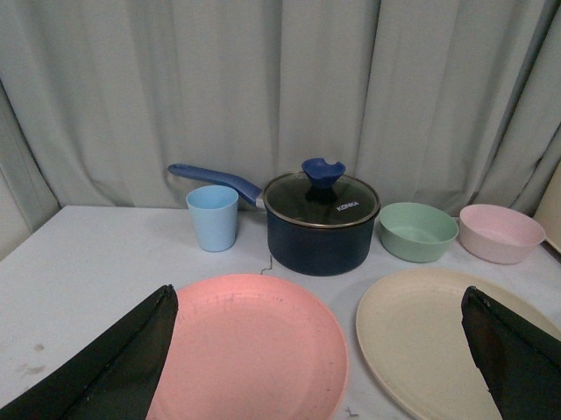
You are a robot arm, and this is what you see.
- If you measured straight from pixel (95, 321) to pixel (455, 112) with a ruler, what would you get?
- 0.580 meters.
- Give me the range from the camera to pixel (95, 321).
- 0.424 meters.
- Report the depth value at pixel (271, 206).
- 0.491 meters.
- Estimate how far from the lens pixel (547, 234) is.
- 0.575 meters.
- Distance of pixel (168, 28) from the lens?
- 0.475 meters.
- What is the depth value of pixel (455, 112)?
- 0.531 meters.
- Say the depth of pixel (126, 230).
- 0.592 meters.
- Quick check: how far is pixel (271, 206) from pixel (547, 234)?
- 0.465 meters.
